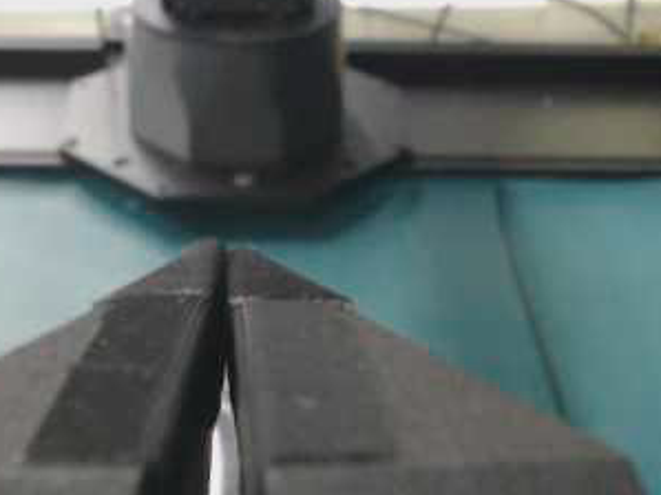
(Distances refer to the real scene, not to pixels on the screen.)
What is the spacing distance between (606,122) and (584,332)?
239 millimetres

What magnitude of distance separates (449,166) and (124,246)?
7.84 inches

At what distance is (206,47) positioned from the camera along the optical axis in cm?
73.6

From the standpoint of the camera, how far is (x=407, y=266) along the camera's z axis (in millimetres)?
733

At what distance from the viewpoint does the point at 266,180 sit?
0.769m

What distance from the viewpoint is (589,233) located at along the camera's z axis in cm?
77.1

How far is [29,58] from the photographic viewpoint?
2.996 feet

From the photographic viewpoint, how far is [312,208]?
2.549 feet

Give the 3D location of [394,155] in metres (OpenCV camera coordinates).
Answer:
(0.036, -0.051, 0.808)

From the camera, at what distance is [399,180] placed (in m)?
0.813

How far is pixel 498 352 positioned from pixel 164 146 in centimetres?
22.4

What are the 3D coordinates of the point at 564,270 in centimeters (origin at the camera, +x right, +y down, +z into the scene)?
(11.9, 1.2, 73.8)

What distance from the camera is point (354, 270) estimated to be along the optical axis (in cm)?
72.8

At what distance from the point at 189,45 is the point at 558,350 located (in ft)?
0.798

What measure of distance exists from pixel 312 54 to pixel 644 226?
0.200m

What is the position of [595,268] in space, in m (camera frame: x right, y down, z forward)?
(0.135, 0.011, 0.742)

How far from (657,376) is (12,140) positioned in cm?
39.9

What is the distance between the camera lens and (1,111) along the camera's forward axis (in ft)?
2.859

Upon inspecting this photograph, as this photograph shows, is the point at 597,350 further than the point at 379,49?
No
